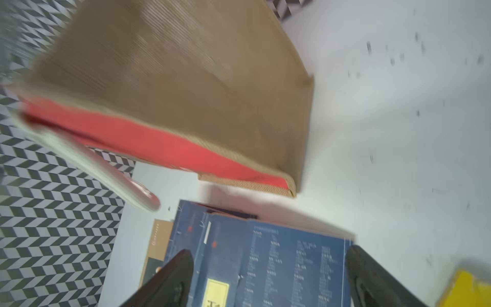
Compute the left/right, up/down and forward/back components of the move to the canvas bag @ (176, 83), in the hand frame.
Answer:
left: 62 mm; up: 76 mm; forward: 84 mm
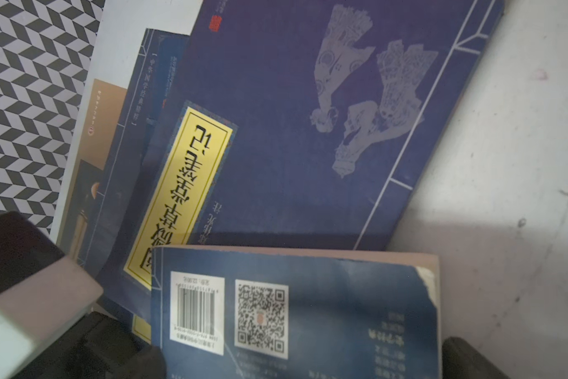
Compute the left/right, up/down and forward/back components of the move to the navy book @ (295, 337), in the hand frame.
Answer:
right: 5 mm; up: 13 mm; back: 3 mm
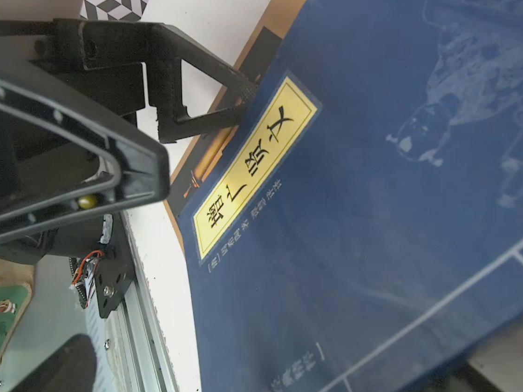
Compute the left/right, up/down and forward/back components of the move to the yellow label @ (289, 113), in the hand frame.
Answer:
right: 30 mm; up: 47 mm; forward: 71 mm
